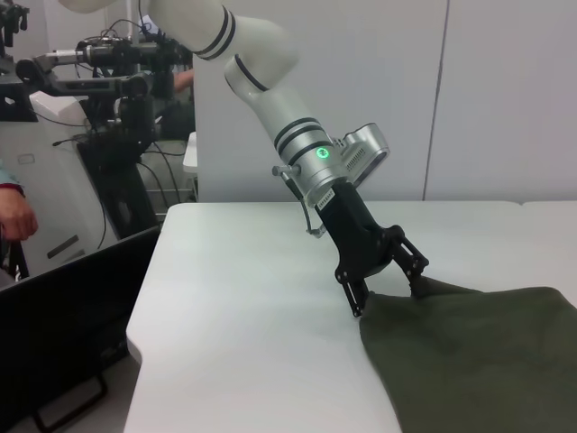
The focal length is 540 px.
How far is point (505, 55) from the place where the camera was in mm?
879

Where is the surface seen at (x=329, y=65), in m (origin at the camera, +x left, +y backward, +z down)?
(-0.056, -0.872, -0.243)

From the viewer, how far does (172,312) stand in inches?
22.76

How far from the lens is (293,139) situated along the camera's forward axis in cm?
57.5

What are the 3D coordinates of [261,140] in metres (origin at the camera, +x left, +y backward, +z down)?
(0.056, -0.916, -0.131)

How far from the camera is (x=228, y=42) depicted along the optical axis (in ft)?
1.84

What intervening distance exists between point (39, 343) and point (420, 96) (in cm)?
66.8

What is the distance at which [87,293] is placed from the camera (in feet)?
2.42

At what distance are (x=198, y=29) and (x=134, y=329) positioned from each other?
0.989 feet

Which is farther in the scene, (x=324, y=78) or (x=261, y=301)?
(x=324, y=78)

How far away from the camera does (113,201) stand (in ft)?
6.75

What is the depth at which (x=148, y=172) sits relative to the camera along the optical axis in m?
2.32

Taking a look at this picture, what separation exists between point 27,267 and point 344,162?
1743mm

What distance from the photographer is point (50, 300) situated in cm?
69.3

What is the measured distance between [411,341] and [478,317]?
8.4cm

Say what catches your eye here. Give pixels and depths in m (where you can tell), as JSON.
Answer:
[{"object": "dark equipment rack", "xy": [116, 100]}, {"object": "shirt", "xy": [478, 362], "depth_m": 0.495}, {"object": "black bin", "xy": [63, 316], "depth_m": 0.713}]

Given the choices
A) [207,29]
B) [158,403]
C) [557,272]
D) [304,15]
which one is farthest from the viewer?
[304,15]

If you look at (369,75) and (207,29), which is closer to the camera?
(207,29)
